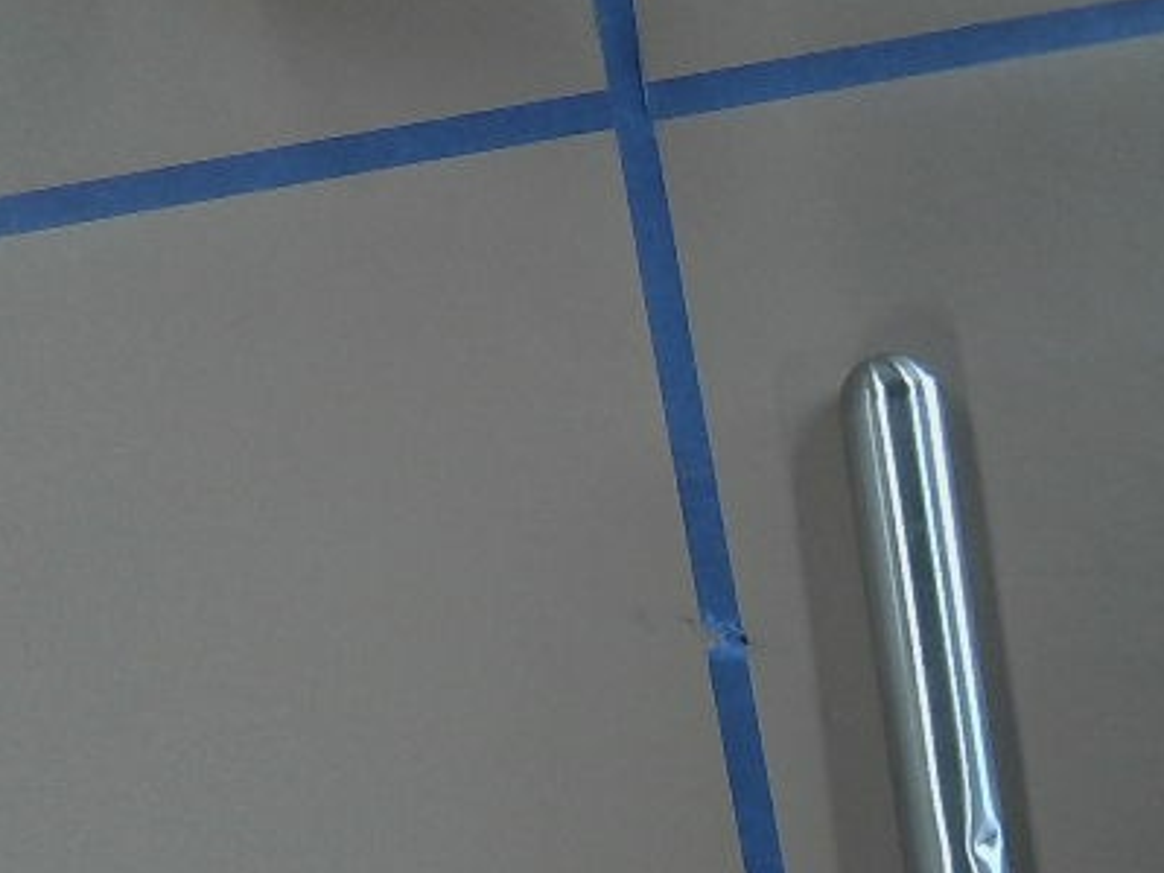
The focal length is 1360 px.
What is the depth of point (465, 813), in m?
0.348
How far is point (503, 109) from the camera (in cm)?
34.2
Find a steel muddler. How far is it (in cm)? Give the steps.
Position in the image: (952, 804)
Opposite edges: (896, 799), (1003, 783)
Size in pixels = √((1003 - 896)² + (799 - 783)²) = 108 px
True size ≈ 2.6 cm
Depth = focal length × true size / size in pixels = 1360 × 2.6 / 108 = 32.7 cm
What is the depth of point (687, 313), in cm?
34.4
